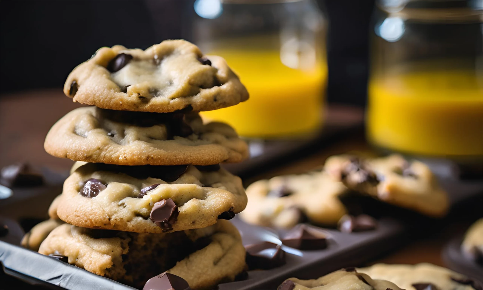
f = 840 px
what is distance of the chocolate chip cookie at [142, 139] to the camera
Approximately 30.8 centimetres.
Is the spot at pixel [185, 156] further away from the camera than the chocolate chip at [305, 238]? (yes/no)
no
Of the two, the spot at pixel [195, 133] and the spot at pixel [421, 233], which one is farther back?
It's the spot at pixel [421, 233].
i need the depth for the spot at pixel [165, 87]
It's about 31.4 centimetres away.
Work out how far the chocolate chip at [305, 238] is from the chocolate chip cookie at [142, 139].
Around 8.8 centimetres.
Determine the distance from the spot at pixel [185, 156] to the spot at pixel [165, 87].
2.9 centimetres or so.
